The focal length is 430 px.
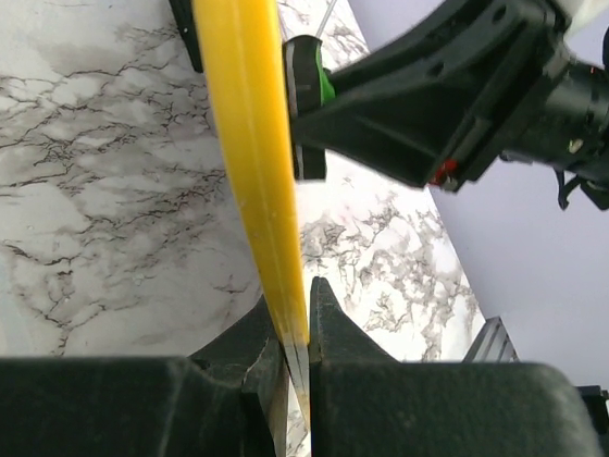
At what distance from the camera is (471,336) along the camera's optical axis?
0.58 meters

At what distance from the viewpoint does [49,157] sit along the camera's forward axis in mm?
222

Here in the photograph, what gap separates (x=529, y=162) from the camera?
0.743 feet

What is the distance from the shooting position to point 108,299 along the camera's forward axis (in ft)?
0.72

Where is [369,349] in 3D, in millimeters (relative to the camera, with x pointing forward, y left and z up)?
(83, -13, -24)

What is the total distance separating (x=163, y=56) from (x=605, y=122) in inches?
11.17

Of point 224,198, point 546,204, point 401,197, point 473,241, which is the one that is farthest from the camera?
point 473,241

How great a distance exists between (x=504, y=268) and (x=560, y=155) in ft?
1.61

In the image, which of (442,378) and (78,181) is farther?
(78,181)

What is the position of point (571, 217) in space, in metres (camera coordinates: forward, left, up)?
(0.593, -0.385, 0.016)

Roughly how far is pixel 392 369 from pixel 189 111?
0.31 meters

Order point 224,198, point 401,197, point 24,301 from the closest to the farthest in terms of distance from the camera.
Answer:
point 24,301
point 224,198
point 401,197

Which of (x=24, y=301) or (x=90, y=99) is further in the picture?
(x=90, y=99)

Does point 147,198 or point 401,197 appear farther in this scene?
point 401,197

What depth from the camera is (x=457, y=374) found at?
34 millimetres

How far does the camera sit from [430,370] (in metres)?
0.03

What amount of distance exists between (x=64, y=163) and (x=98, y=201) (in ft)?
0.08

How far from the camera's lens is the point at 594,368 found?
614 mm

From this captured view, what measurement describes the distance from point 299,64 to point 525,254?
562 mm

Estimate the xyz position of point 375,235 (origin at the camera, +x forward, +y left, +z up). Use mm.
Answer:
(469, -79, -8)

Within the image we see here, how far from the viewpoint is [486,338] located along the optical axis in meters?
0.63

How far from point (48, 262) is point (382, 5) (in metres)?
0.66

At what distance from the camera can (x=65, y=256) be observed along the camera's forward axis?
0.21m
